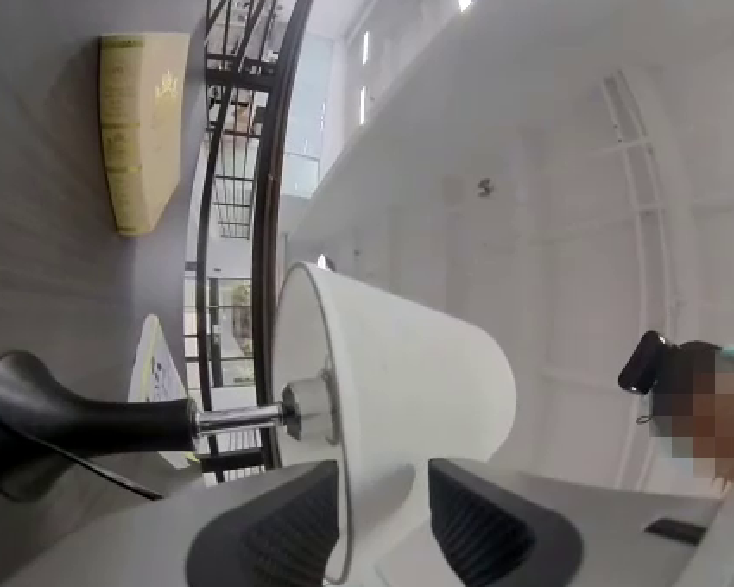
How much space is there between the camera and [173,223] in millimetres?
534

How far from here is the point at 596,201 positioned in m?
1.741

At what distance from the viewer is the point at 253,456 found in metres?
0.703

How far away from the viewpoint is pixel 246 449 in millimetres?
710

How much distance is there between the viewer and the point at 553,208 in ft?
6.887

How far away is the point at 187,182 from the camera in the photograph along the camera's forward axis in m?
0.654

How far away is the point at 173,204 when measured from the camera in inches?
20.68
